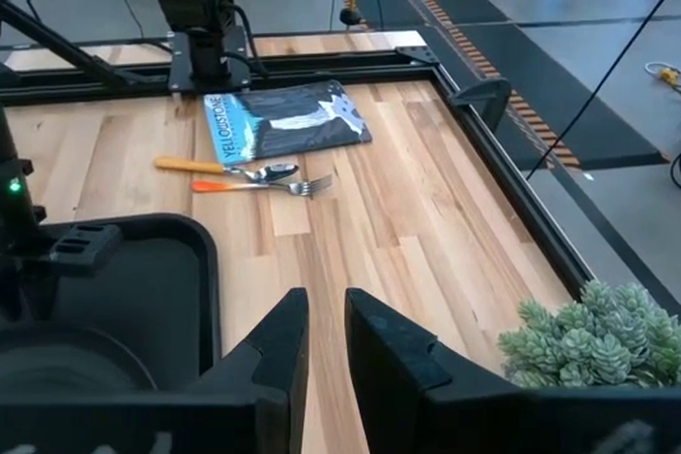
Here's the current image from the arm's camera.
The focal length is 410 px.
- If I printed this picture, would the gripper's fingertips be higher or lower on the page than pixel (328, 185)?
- lower
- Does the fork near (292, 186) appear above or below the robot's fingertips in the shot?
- above
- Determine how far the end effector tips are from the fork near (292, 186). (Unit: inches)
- 16.6 in
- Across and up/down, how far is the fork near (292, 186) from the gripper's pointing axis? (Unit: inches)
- 0.3 in to the left, 2.9 in down
